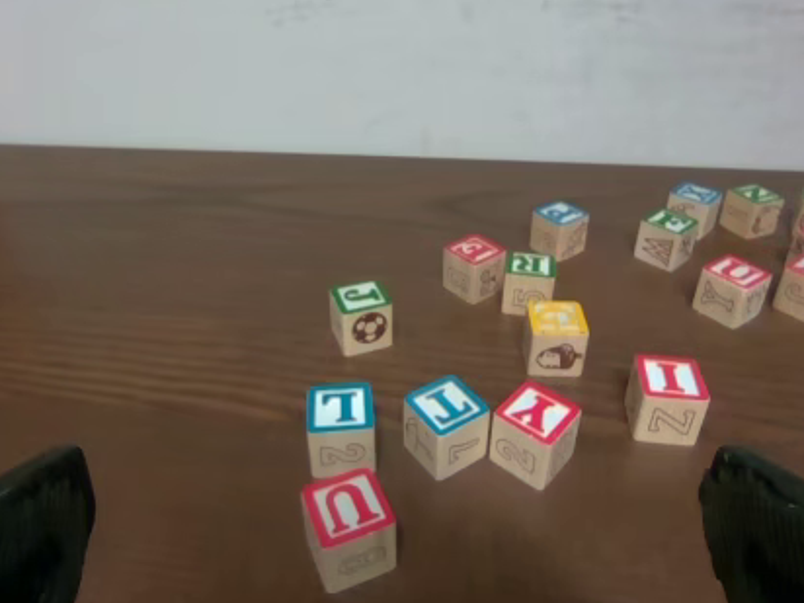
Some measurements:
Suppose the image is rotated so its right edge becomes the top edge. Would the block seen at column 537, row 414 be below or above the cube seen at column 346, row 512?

above

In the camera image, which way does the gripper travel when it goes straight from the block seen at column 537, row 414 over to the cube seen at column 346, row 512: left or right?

left

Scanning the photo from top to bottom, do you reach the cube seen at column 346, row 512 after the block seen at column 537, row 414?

yes

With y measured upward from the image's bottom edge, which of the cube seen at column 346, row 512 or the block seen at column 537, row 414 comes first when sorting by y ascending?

the cube

